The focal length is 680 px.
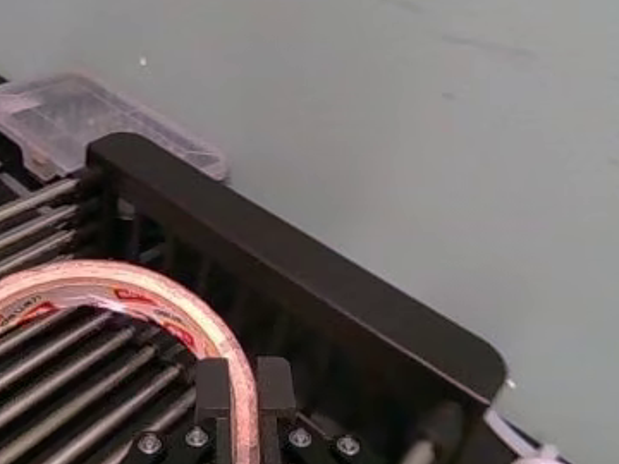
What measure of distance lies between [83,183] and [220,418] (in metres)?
0.188

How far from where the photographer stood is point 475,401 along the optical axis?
25.3cm

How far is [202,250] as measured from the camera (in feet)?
1.001

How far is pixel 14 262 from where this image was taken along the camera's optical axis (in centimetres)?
30.7

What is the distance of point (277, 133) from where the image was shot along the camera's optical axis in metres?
0.398

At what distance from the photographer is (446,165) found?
345 millimetres

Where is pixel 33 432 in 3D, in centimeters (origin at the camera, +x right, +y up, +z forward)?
(-11.4, -8.3, 27.4)

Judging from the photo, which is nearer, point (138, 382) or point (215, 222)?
point (215, 222)

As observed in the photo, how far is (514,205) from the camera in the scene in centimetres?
33.2

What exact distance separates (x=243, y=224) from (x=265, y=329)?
0.049 m

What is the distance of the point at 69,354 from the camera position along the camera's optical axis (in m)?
0.324

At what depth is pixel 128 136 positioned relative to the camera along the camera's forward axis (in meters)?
0.337

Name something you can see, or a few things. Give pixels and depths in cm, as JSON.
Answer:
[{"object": "white tape", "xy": [71, 275], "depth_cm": 18.8}]

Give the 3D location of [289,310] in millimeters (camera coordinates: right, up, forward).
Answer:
(-9, -32, 288)

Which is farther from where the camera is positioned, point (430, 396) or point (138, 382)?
point (138, 382)

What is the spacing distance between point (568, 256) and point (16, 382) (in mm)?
256

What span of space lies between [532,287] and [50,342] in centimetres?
23.2

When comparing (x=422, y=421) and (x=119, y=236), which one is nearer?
(x=422, y=421)
